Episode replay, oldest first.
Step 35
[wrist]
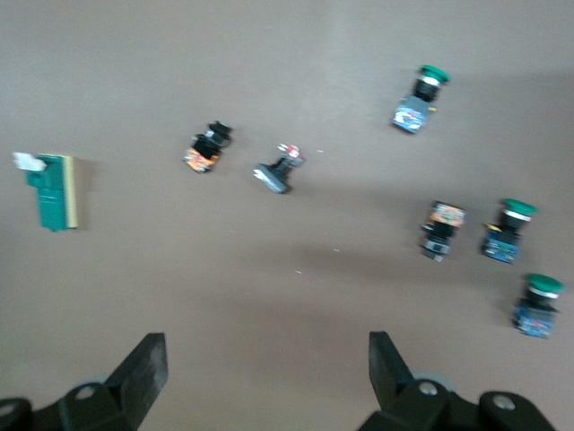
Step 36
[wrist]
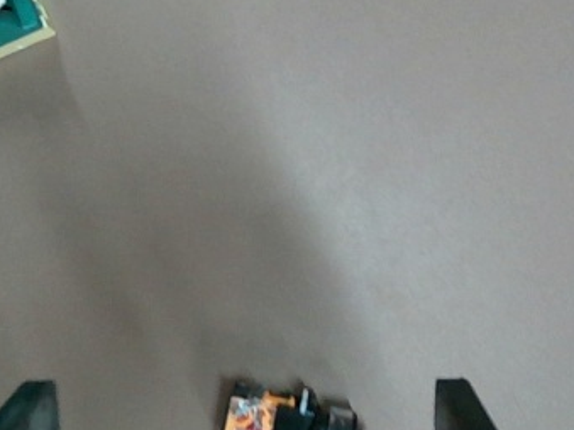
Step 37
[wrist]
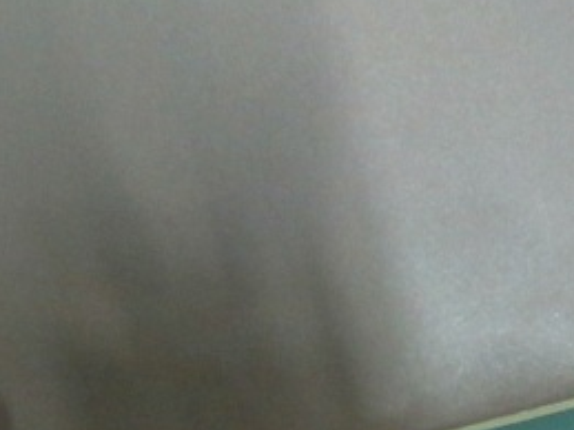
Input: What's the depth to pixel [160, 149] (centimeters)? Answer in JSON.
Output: {"result_cm": 21.2}
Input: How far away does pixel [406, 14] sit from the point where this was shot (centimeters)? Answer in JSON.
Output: {"result_cm": 21.2}
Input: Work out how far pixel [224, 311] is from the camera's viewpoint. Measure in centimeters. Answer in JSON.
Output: {"result_cm": 20.6}
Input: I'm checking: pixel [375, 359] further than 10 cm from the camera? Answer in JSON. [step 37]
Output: {"result": true}
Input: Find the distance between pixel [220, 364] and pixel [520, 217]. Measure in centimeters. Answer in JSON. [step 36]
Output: {"result_cm": 18.0}
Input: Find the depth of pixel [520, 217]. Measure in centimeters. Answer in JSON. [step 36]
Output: {"result_cm": 35.6}
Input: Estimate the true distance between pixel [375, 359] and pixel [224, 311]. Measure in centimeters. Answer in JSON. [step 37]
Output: {"result_cm": 3.8}
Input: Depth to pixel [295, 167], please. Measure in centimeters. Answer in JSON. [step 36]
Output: {"result_cm": 35.5}
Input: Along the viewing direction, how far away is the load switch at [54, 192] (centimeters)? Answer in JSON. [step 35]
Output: {"result_cm": 55.0}
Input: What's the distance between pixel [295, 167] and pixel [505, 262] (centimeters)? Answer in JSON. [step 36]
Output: {"result_cm": 12.5}
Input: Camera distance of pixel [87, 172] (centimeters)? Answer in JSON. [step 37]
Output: {"result_cm": 21.3}
